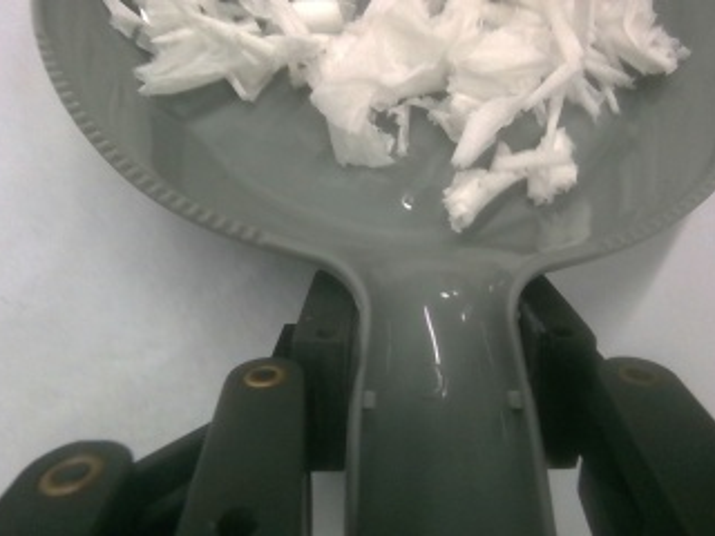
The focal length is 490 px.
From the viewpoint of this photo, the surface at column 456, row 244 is 10.8 cm away.
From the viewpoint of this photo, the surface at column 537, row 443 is 6.9 cm away.
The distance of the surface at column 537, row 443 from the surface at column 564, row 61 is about 10.8 cm.
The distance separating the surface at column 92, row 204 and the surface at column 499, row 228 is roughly 10.5 cm.
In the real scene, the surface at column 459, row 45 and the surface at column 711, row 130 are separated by 6.3 cm, point to point.
